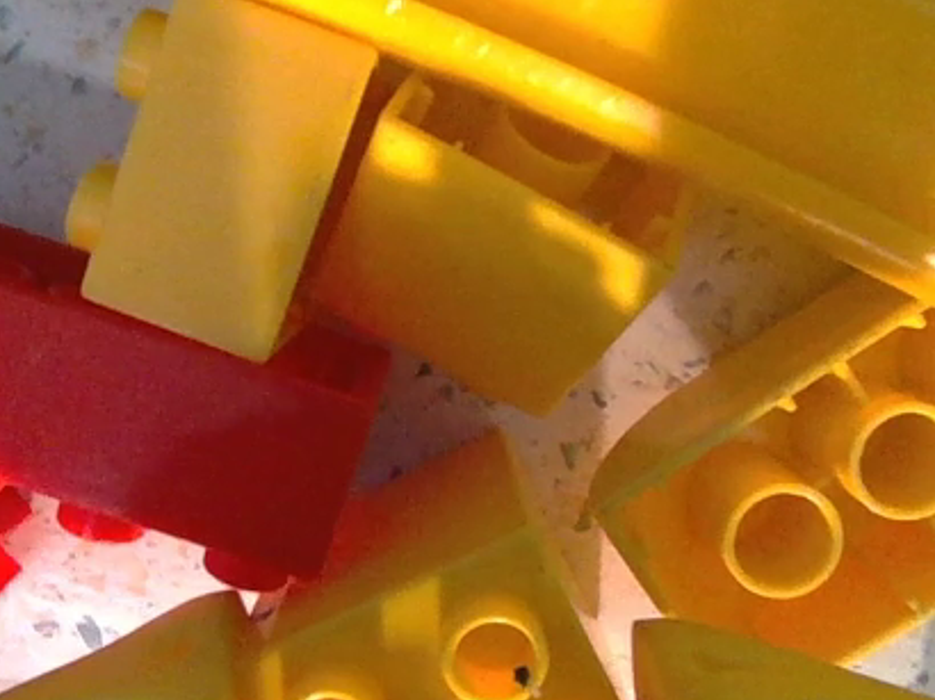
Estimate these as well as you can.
### If you trim the photo inward from its right edge, which gets cut off first, the red lego at column 12, row 365 or the yellow lego at column 443, row 687?
the yellow lego

### Asked to hand over the right-hand one of the two as seen in the picture, which would you give, the yellow lego at column 443, row 687 or the red lego at column 12, row 365?
the yellow lego

